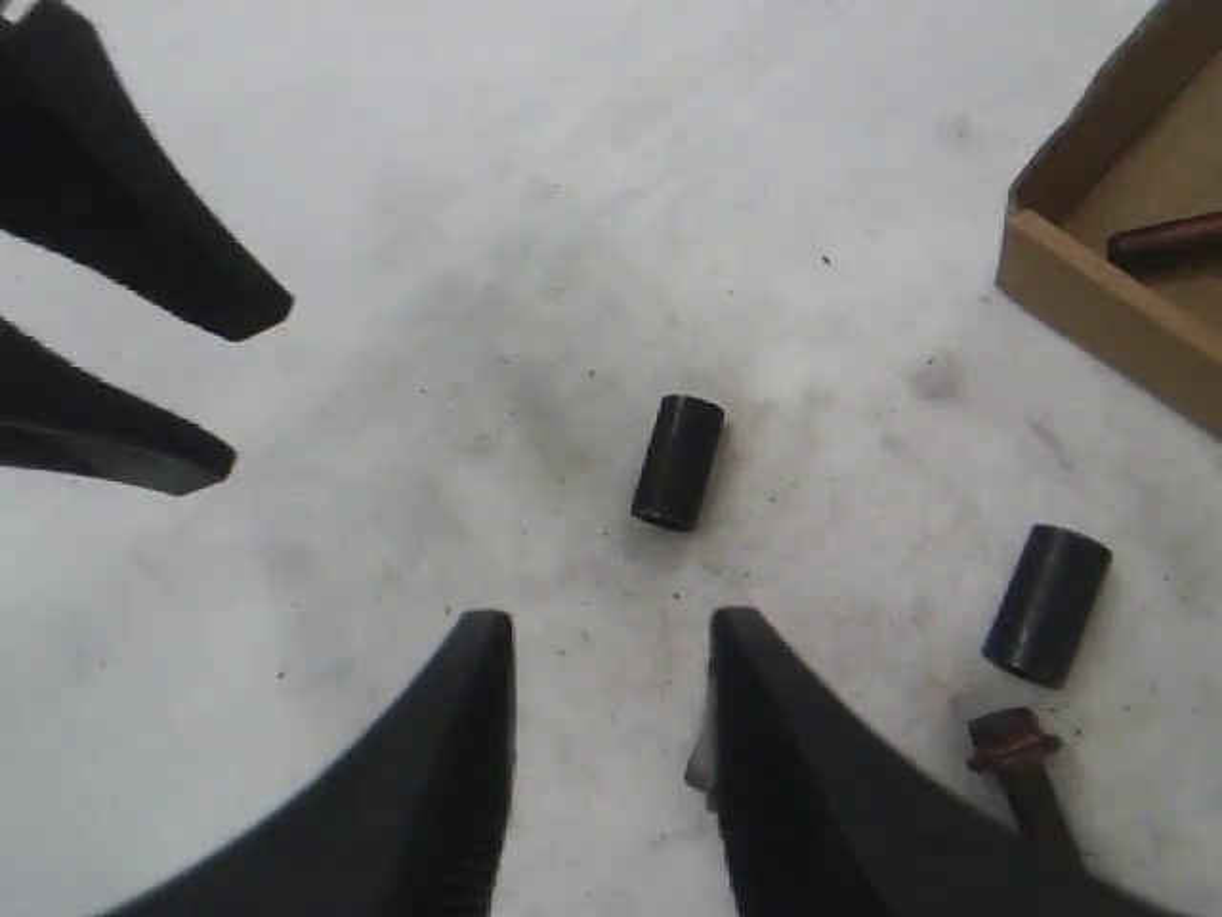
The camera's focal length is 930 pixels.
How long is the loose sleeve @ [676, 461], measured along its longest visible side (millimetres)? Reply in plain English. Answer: I'd say 35 millimetres.
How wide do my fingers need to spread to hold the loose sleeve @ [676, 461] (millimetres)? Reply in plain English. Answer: roughly 18 millimetres
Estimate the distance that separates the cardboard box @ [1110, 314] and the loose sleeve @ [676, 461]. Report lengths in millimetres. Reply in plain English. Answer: Roughly 106 millimetres.
